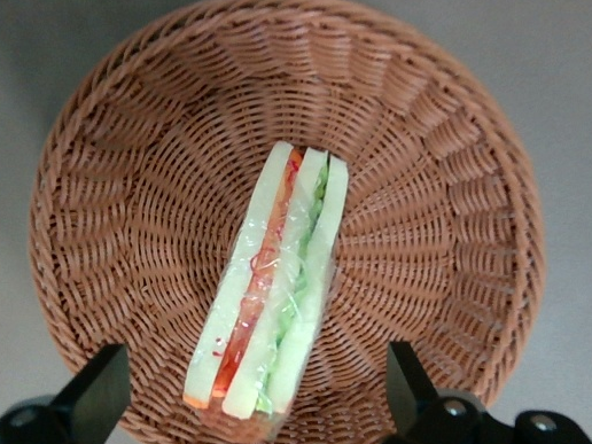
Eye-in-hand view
**Question:** From the spot at (522, 169), how far is the sandwich at pixel (275, 285)?
a. 21.6 cm
b. 9.2 cm
c. 6.0 cm
d. 14.1 cm
**Answer:** d. 14.1 cm

**Question:** From the basket at pixel (427, 217), how far is the spot at (321, 71)?
a. 11.1 cm
b. 41.1 cm
c. 21.3 cm
d. 79.4 cm
**Answer:** a. 11.1 cm

**Question:** From the spot at (394, 193), how far is the spot at (421, 343)?
a. 7.3 cm
b. 5.2 cm
c. 10.3 cm
d. 14.4 cm
**Answer:** c. 10.3 cm

**Question:** From the spot at (536, 195), how far is the spot at (39, 197)?
a. 27.4 cm
b. 58.6 cm
**Answer:** a. 27.4 cm

**Question:** Relative to the sandwich at pixel (275, 285), how far back does the basket at pixel (427, 217) sit?
a. 11.1 cm
b. 19.9 cm
c. 6.2 cm
d. 35.5 cm
**Answer:** c. 6.2 cm

**Question:** is the camera less than 40 cm away from the spot at (394, 193)
a. Yes
b. No
**Answer:** a. Yes

